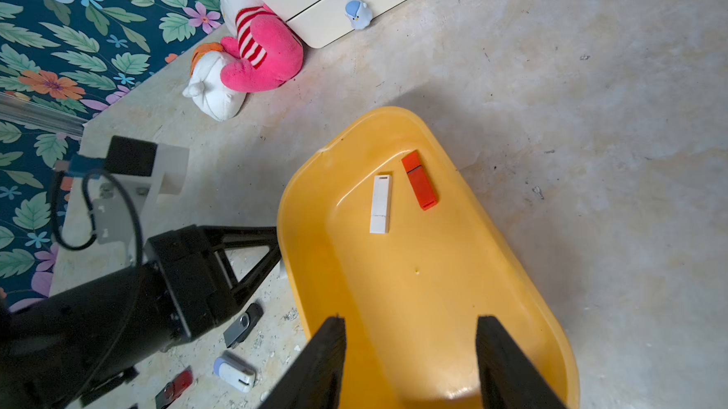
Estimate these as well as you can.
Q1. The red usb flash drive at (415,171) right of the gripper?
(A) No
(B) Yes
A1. B

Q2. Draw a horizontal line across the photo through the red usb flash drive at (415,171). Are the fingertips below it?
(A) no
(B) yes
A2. B

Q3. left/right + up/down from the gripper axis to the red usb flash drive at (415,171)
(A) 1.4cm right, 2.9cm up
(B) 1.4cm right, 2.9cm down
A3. B

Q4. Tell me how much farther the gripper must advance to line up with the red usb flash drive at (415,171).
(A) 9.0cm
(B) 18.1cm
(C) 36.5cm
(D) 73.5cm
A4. B

